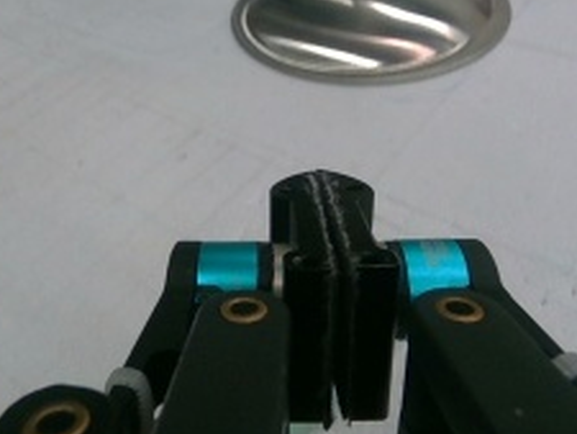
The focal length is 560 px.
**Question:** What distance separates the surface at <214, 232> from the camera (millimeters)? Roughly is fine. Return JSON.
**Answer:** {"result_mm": 199}

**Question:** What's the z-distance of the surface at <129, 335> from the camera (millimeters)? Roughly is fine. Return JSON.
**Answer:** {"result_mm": 172}

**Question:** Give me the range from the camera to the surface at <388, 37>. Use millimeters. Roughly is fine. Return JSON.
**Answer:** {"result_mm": 270}

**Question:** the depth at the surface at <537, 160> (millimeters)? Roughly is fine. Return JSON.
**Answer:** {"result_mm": 215}

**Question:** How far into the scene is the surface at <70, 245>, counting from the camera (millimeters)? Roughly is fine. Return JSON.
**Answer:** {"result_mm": 199}

